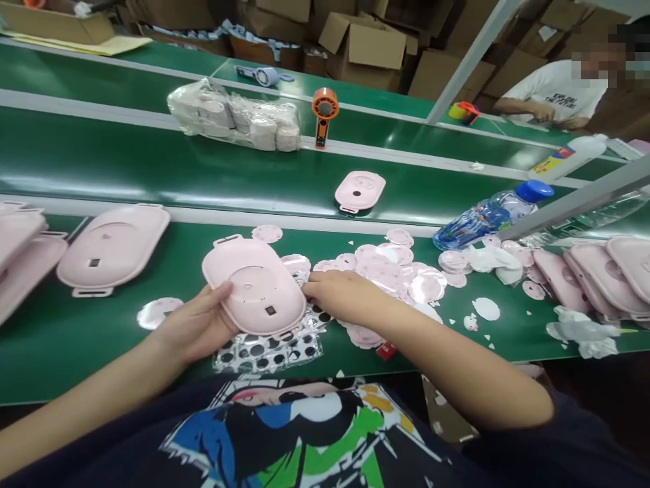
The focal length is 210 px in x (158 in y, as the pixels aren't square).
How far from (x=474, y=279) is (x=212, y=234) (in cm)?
50.4

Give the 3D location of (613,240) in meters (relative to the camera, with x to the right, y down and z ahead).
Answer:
(0.563, -0.010, 0.348)

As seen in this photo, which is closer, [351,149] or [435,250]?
[435,250]

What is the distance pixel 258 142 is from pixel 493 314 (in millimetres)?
686

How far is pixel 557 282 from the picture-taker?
1.219ft

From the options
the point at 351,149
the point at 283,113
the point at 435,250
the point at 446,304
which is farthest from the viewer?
the point at 351,149

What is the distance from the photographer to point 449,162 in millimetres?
640

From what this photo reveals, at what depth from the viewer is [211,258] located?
312mm

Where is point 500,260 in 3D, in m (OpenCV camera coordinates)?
(0.343, 0.042, 0.378)

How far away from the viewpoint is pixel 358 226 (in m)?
0.428

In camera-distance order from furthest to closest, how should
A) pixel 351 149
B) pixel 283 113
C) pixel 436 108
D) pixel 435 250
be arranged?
pixel 436 108
pixel 351 149
pixel 283 113
pixel 435 250

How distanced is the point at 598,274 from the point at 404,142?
1.875 meters

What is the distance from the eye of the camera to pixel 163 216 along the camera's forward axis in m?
0.379

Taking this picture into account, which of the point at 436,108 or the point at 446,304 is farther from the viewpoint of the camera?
the point at 436,108

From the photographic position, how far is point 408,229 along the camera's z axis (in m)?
0.435

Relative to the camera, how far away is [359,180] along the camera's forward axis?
477 mm

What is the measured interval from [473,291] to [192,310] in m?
0.445

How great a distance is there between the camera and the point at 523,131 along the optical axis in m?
0.947

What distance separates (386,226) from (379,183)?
5.73 inches

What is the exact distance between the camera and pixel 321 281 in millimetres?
281

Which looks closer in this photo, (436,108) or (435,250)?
(435,250)

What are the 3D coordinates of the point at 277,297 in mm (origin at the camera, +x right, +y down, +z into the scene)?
(-60, 92, 288)

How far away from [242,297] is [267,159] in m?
0.473
